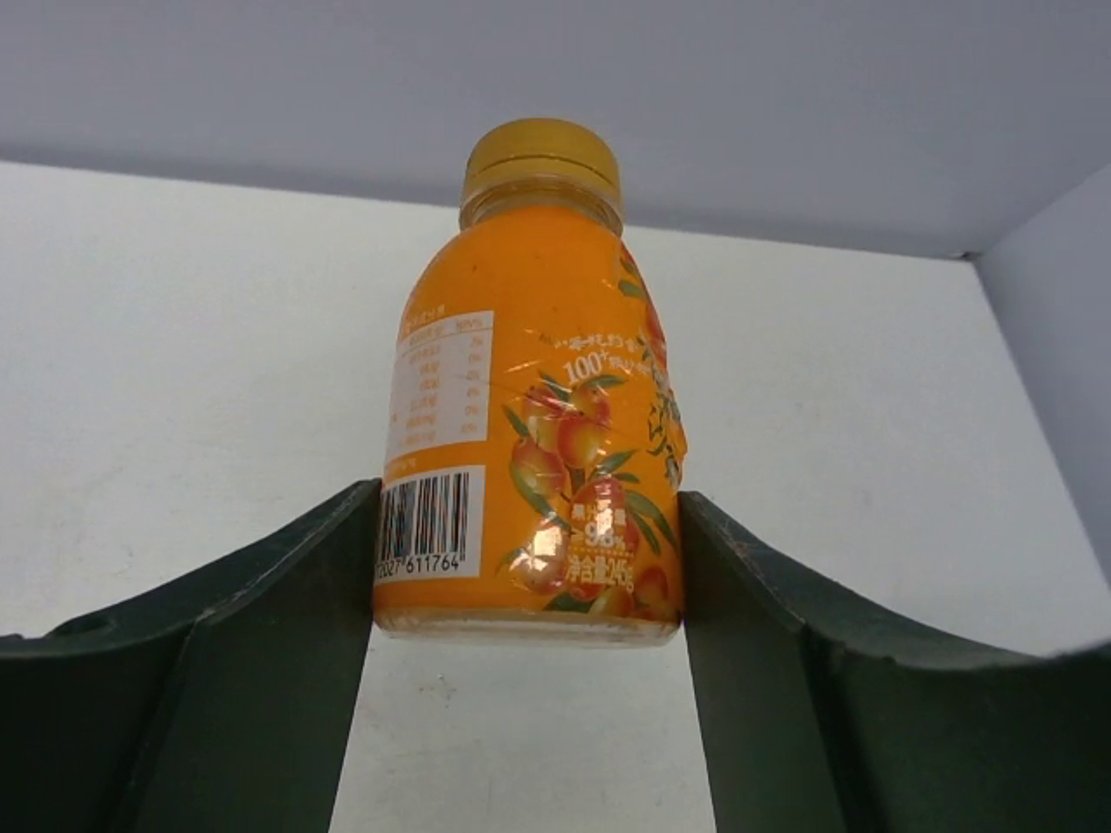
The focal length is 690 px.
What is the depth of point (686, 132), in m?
0.497
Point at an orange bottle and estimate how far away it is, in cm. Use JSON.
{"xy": [539, 443], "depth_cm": 12.0}
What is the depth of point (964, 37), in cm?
44.6
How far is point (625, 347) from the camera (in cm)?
13.6
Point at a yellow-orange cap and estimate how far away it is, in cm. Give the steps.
Pixel: (526, 148)
Endpoints: (467, 164), (616, 171)
Apparent span = √((616 − 467)² + (171 − 164)²) = 149 px
True span ≈ 3.7 cm
Distance = focal length × true span ÷ apparent span = 690 × 3.7 ÷ 149 = 17.1 cm
